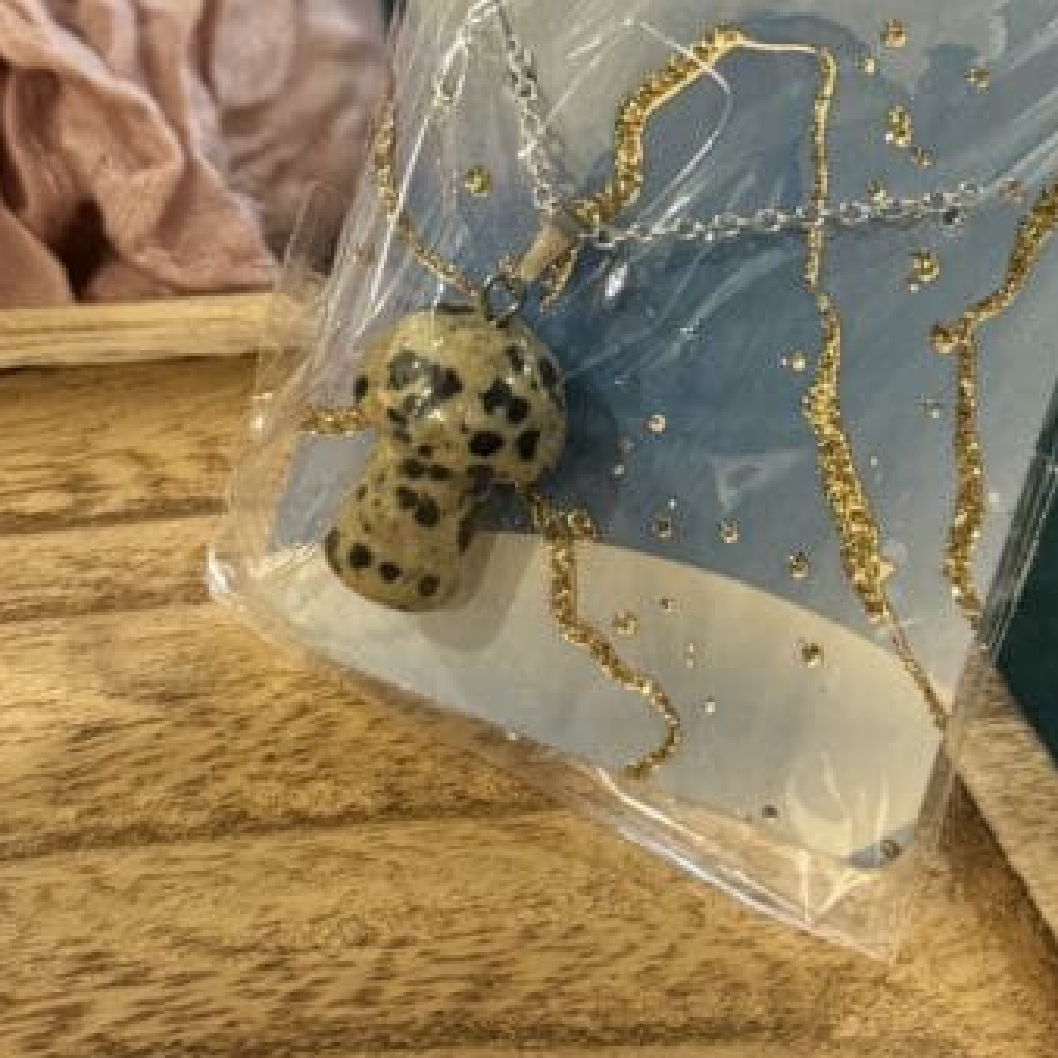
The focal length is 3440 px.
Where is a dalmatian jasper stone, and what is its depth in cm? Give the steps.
Pixel: (441, 447)
Edges: (372, 600), (500, 319)
Size in pixels = sqrt((500 - 372)**2 + (600 - 319)**2) = 309 px
Real size ~ 2.3 cm
Depth = focal length * real size / size in pixels = 3440 * 2.3 / 309 = 25.6 cm
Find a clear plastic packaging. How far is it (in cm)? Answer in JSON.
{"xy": [778, 39], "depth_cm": 26.1}
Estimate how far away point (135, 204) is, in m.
0.335
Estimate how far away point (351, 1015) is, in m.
0.247
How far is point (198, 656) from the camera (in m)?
0.270
